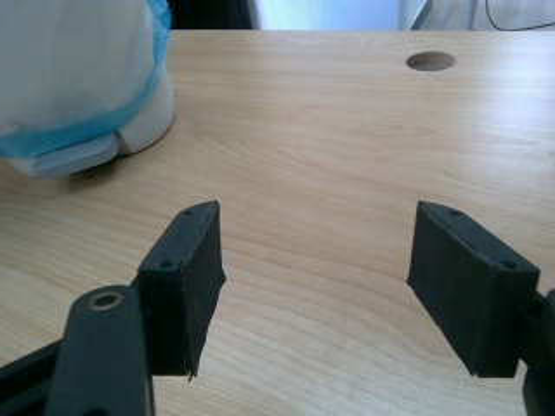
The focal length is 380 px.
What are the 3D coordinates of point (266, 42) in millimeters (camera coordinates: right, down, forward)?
(-15, -226, 513)

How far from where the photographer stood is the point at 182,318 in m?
0.073

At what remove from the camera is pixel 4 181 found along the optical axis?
0.363 m

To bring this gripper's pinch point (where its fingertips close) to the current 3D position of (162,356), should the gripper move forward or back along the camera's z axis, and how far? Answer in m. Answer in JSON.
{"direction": "back", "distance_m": 0.037}

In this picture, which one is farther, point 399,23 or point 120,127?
point 399,23

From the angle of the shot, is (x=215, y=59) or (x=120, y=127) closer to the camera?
(x=120, y=127)

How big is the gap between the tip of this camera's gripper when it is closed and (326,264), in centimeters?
11.8

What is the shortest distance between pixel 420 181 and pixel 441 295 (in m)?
0.191

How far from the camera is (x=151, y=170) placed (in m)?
0.330

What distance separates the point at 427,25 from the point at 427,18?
95 millimetres

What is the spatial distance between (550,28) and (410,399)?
6.881 feet

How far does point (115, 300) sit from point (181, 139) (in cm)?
31.0

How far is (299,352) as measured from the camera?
190 mm

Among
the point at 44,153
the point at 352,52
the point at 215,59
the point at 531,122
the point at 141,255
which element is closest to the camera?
the point at 141,255

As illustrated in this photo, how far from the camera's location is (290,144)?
1.061 feet

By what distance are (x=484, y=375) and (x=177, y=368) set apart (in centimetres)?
6.2

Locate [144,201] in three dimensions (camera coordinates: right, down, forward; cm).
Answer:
(-10.5, -0.5, 30.1)

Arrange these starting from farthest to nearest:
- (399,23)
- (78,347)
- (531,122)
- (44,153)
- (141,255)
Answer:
(399,23) > (44,153) > (531,122) > (141,255) > (78,347)

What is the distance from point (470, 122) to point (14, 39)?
0.334m

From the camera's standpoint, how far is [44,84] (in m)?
0.273

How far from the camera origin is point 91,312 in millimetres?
65

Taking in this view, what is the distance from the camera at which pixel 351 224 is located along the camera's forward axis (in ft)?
0.807

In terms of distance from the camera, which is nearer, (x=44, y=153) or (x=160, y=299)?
(x=160, y=299)

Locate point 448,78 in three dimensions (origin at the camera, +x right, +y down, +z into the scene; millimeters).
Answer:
(166, -126, 361)

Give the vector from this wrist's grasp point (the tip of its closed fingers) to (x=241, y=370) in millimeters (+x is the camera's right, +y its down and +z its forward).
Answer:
(-28, 75, 76)

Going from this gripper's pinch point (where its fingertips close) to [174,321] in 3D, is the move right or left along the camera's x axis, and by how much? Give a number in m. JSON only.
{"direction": "left", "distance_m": 0.031}

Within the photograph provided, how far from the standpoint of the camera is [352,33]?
486mm
